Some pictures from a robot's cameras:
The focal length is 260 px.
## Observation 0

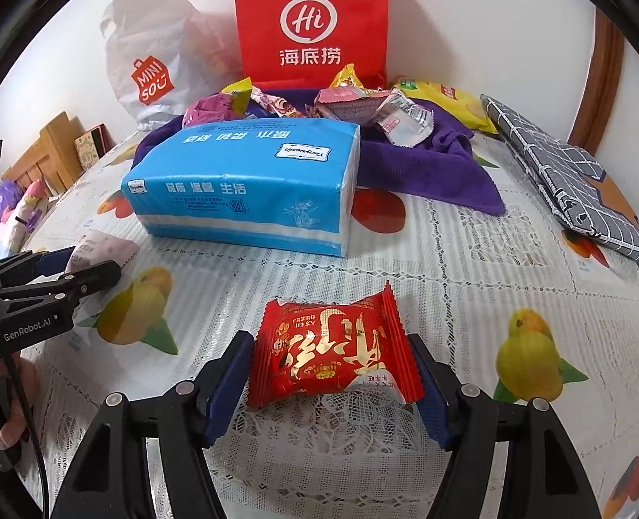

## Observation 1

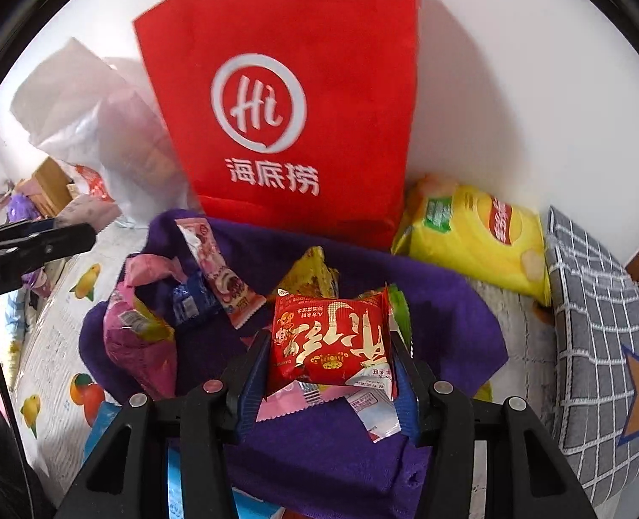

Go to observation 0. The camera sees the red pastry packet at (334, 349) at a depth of 90 millimeters.
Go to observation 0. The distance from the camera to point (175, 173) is 130 millimeters.
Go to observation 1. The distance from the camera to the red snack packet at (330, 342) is 94 millimeters.
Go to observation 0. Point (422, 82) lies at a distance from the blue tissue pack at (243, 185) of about 394 millimeters.
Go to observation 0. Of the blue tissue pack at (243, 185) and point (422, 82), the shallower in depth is the blue tissue pack at (243, 185).
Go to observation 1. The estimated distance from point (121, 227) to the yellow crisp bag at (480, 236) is 501 millimeters.
